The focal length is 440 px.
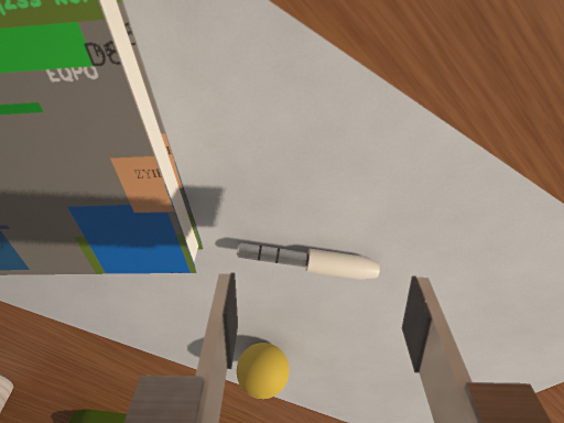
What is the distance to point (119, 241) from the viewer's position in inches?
6.78

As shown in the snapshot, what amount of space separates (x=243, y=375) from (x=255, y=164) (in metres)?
0.12

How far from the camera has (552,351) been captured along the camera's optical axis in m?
0.23

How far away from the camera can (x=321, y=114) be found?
144mm

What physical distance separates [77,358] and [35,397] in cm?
7.9

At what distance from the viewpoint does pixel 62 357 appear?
0.27m

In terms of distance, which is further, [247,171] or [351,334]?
[351,334]

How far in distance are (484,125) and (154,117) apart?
0.11m

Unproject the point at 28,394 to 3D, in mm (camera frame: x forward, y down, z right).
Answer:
(313, 130, -180)

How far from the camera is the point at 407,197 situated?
166 millimetres

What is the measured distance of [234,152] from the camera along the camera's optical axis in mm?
157

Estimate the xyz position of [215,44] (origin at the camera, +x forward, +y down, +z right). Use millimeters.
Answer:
(131, -49, -20)

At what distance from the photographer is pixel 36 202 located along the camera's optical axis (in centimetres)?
16.0

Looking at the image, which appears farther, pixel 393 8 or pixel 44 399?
pixel 44 399

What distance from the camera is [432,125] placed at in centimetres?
14.4

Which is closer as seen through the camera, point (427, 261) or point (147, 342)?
point (427, 261)
